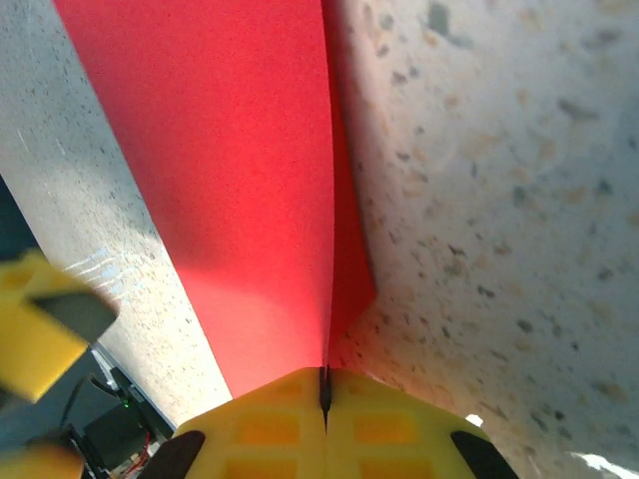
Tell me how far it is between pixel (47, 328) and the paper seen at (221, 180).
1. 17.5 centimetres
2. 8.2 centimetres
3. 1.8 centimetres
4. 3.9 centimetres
2.

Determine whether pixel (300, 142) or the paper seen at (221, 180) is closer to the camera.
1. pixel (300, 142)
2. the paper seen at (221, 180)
1.

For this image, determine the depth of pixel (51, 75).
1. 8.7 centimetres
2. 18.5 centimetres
2.

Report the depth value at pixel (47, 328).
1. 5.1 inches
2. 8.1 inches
1.

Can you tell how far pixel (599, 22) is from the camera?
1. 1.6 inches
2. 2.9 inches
1.

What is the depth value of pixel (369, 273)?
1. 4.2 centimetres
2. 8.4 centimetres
2.

